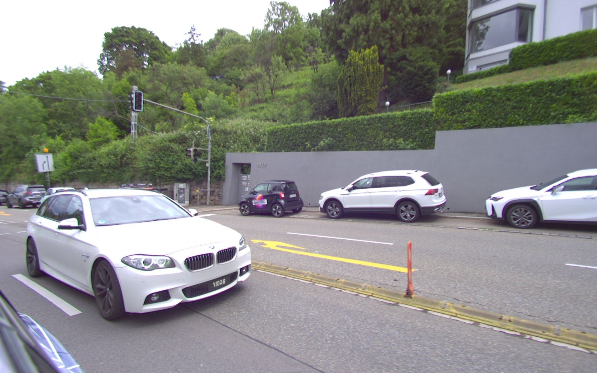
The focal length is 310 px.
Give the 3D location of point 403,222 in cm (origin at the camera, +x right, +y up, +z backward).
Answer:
(371, -121, -1049)

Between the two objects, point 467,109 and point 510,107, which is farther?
point 467,109

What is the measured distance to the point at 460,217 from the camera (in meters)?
10.7

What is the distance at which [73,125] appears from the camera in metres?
40.0

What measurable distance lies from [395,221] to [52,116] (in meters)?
45.0

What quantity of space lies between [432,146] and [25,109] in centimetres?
4504

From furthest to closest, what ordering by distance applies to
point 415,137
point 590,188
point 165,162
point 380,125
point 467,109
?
1. point 165,162
2. point 380,125
3. point 415,137
4. point 467,109
5. point 590,188

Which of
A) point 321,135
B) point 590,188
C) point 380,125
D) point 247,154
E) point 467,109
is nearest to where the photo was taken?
point 590,188

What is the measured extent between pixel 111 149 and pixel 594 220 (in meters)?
27.1

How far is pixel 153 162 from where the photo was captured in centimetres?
2074

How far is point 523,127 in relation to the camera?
10.6 m

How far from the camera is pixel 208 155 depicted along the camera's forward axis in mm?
19974

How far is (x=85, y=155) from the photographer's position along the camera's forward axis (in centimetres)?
2616

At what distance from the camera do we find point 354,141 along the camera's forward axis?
49.9 feet

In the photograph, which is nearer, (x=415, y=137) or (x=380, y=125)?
(x=415, y=137)

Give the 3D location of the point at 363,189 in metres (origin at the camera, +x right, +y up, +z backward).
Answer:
(2.49, -0.13, -11.06)

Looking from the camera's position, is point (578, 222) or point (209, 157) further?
point (209, 157)

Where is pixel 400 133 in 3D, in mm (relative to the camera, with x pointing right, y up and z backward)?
(4764, 2239, -13871)

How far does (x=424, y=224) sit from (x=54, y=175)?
32.3 meters

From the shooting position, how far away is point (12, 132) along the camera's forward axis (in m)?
39.1

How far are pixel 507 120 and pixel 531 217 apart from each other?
4487 mm

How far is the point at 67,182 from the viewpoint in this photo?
89.8 ft

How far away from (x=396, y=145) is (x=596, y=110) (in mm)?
6511
